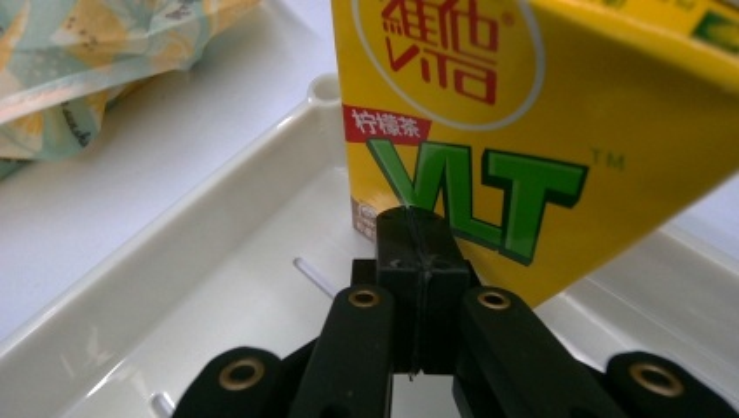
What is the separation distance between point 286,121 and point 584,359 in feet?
0.418

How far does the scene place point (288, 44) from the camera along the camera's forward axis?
202 mm

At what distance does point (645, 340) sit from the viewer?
124 millimetres

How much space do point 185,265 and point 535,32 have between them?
4.92 inches

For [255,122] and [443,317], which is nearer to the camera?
[443,317]

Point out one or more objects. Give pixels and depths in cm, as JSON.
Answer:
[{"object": "crumpled cloth bag", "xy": [86, 60], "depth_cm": 13.3}, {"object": "white tray", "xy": [175, 262], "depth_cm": 12.6}, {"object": "yellow lemon-tea carton", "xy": [523, 131], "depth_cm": 6.6}]

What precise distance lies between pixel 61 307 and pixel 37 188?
9.6cm

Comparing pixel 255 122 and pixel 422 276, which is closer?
pixel 422 276

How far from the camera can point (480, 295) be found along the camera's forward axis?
0.070 m

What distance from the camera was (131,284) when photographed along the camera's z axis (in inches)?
4.61

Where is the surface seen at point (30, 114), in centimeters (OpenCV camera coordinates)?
(-12.1, -3.4, 13.4)

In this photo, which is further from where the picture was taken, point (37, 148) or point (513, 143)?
point (37, 148)

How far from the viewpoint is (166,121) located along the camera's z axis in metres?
0.182

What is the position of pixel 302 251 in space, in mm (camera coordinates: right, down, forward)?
(-25, 17, 145)

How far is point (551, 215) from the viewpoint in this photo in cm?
7.5

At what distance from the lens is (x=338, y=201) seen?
0.155m

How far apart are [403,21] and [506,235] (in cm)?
4.7

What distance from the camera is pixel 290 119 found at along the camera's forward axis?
0.132 m
